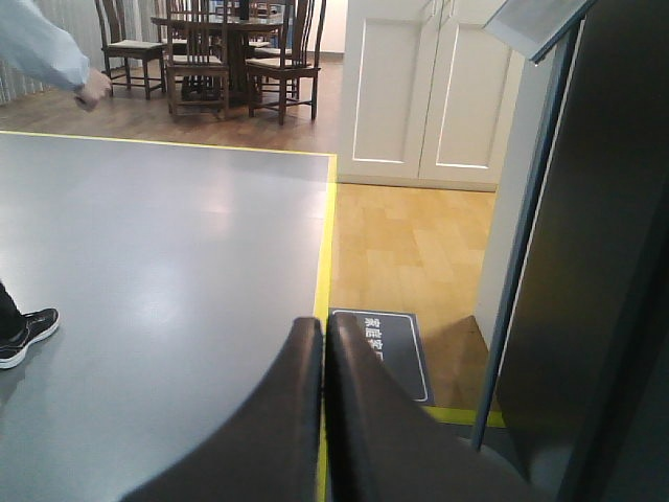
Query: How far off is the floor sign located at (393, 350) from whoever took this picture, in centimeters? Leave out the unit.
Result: 160.4
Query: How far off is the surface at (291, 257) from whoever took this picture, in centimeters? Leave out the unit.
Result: 209.6
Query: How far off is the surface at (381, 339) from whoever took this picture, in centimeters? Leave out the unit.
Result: 165.0
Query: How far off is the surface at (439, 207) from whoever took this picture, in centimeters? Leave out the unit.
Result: 264.3
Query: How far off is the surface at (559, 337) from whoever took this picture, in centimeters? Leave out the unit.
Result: 104.1
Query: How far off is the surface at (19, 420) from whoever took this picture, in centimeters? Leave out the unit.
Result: 132.6
